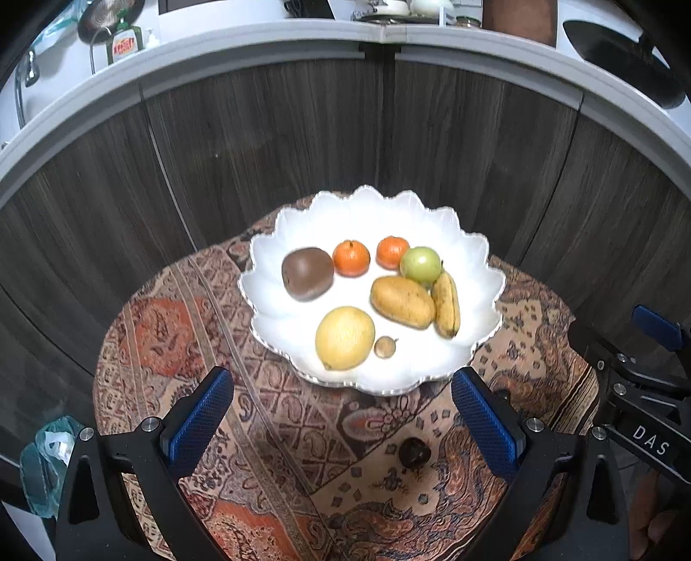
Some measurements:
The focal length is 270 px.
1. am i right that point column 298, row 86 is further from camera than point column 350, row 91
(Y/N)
N.
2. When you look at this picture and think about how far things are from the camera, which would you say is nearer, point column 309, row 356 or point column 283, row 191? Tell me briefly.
Point column 309, row 356, it seems.
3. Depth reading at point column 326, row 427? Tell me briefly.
I'd say 0.226 m.
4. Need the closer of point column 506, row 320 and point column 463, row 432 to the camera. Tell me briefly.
Point column 463, row 432 is in front.
